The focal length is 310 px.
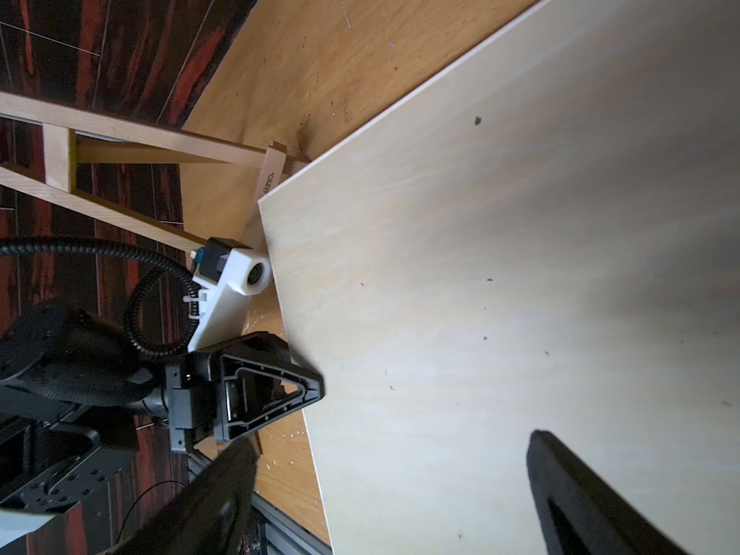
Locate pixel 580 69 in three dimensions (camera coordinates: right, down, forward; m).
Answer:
(0.111, -0.102, 0.158)

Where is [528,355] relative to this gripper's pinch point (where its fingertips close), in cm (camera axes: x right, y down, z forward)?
(8.1, -0.9, 7.9)

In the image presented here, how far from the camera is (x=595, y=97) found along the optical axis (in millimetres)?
155

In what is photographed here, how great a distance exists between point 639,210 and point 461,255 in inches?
3.53

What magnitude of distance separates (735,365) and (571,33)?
16.5cm

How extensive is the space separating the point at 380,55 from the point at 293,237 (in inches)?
7.12

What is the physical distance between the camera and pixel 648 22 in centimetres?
14.3

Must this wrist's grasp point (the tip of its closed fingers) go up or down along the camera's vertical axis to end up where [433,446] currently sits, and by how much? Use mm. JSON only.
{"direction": "down", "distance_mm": 51}

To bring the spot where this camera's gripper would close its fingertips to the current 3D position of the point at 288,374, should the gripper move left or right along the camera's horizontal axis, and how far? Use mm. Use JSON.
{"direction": "left", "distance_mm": 70}

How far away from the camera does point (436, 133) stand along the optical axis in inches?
7.73

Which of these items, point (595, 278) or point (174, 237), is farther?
point (174, 237)

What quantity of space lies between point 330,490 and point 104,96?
80.7cm

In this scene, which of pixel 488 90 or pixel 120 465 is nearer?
pixel 488 90

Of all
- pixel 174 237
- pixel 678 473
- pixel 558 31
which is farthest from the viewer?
pixel 174 237

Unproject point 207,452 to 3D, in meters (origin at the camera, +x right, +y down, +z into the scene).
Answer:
(-0.303, 0.304, 0.595)

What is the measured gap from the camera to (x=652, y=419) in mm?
133

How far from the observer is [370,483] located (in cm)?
23.1

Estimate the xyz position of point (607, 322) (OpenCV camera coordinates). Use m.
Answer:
(0.115, 0.020, 0.145)

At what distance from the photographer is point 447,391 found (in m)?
0.20

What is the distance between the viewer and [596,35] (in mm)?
154

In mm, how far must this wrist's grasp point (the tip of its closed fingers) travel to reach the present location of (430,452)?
125

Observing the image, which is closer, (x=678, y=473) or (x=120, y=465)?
(x=678, y=473)

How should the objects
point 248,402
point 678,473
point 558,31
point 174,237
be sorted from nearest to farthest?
1. point 678,473
2. point 558,31
3. point 248,402
4. point 174,237

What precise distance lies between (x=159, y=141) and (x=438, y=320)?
0.33 meters

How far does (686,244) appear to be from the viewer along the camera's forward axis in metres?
0.13

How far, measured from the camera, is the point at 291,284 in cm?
25.5

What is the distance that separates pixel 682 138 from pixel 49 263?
0.94m
